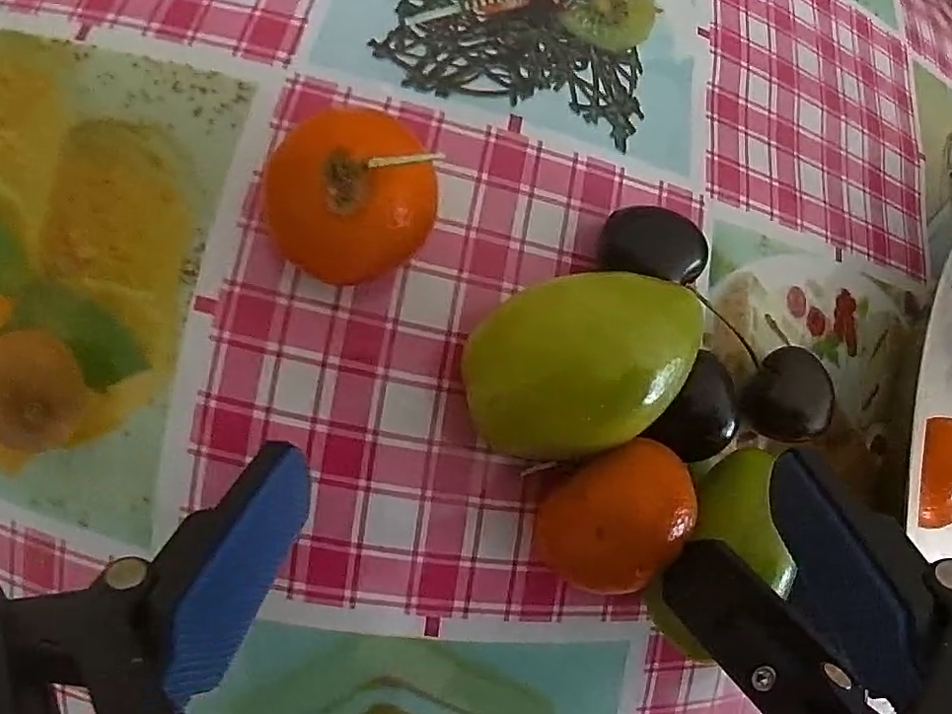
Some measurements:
Q1. If the image is given a quarter turn counterclockwise, would the tangerine at pixel (x=347, y=214) end up below or above the green mango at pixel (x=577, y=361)?
A1. below

Q2. A lid slides in horizontally and hides the green mango only after hiding the tangerine at pixel (x=347, y=214). From which side of the image does it enter: right or left?
A2. left

Q3. Ranked by vertical place in the image, with rank 1 nearest the top edge, which of the green mango or the tangerine at pixel (x=347, y=214) has the lower-numbered rank?
A3. the tangerine

Q4. In pixel coordinates where y counts downward from the top row, which of the tangerine at pixel (x=347, y=214) or the green mango has the larger y value?
A4. the green mango

